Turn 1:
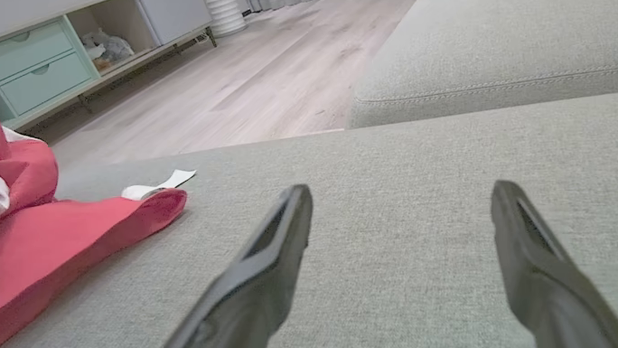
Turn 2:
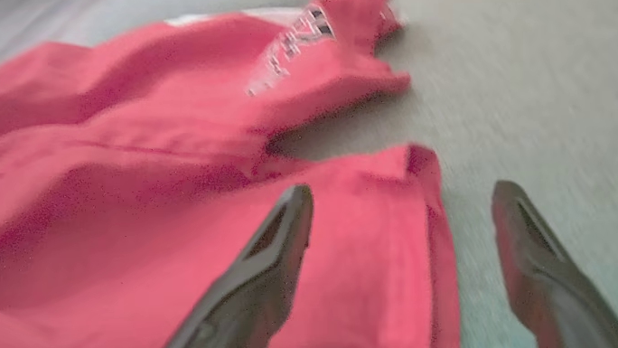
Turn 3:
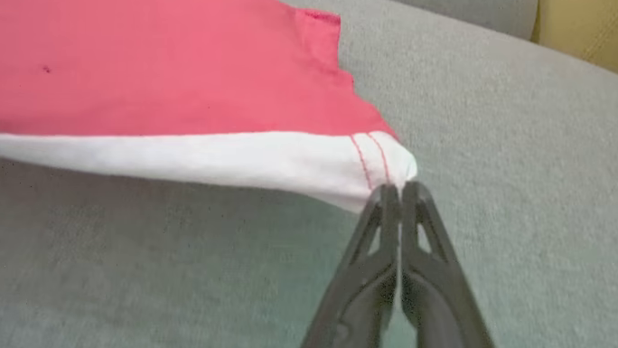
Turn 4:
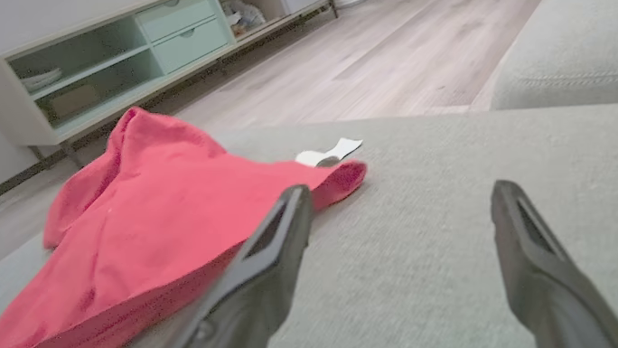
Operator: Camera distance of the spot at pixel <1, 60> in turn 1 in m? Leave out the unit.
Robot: 2.01
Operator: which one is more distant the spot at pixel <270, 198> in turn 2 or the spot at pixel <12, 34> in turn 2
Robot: spot at pixel <12, 34> in turn 2
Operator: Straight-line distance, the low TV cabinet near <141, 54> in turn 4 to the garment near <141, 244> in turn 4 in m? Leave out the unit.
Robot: 2.01
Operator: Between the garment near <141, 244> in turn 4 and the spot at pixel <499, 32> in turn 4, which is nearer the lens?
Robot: garment near <141, 244> in turn 4
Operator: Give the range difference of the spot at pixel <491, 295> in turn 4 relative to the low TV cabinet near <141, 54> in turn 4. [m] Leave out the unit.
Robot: -1.97
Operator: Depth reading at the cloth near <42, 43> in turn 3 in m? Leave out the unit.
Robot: 0.20
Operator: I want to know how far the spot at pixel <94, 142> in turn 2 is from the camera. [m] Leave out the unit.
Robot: 0.20
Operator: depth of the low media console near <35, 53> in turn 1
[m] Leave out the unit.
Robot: 2.12
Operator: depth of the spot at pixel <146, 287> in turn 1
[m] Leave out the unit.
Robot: 0.28
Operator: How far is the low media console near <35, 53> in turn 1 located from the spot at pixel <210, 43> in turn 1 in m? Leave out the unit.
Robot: 1.38
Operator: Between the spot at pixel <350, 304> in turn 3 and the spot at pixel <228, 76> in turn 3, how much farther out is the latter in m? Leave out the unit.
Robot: 0.13
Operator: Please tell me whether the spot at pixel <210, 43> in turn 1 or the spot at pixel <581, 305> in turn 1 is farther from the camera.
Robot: spot at pixel <210, 43> in turn 1
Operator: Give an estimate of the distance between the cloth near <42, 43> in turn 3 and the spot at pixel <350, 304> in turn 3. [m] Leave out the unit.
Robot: 0.19
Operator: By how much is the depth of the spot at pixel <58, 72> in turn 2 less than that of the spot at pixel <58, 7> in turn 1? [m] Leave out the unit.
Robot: 2.31
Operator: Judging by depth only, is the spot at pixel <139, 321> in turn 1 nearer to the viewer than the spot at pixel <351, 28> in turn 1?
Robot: yes
